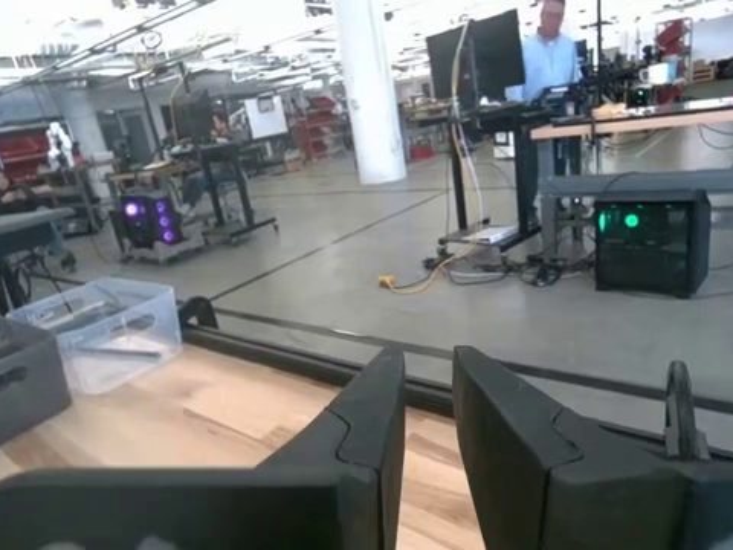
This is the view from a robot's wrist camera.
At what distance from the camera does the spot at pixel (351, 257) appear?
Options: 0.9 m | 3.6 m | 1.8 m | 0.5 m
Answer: 3.6 m
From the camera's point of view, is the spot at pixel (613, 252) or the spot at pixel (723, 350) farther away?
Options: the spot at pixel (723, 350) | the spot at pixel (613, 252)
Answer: the spot at pixel (613, 252)
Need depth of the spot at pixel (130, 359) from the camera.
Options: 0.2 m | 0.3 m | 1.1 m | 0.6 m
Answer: 0.6 m
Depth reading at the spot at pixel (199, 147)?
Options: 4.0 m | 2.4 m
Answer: 4.0 m
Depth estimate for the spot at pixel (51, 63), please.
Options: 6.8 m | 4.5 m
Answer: 4.5 m
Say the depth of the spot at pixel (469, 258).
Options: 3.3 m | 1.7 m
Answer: 3.3 m
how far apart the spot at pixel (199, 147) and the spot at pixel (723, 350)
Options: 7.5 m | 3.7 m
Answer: 3.7 m
